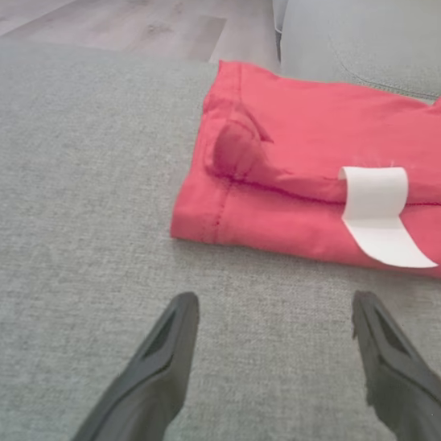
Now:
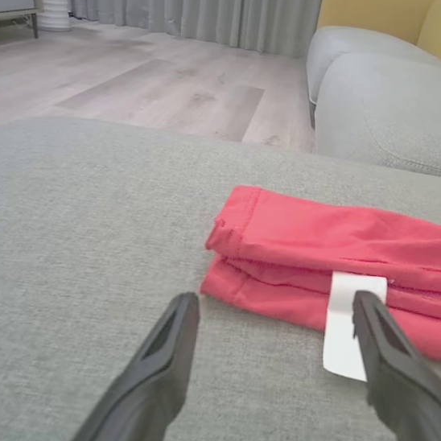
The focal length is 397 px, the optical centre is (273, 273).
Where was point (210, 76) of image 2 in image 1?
[166, 5]
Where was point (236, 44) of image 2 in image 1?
out of view
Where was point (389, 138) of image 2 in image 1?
[356, 60]
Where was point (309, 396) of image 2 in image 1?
[230, 355]
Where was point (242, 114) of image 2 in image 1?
[202, 47]
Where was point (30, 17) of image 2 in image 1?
out of view
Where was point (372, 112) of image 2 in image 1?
[338, 32]
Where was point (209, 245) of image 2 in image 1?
moved
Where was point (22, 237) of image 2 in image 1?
out of view
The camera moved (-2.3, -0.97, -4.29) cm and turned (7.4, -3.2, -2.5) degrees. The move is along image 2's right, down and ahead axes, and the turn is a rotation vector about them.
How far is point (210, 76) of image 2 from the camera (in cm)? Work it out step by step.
Same point in image 1: (166, 5)
Lens distortion: too large to triangulate
Depth by eye ≈ 227.1 cm
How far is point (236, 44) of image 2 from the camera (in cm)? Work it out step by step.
Same point in image 1: out of view, so can't triangulate
Depth by eye ≈ 326.6 cm
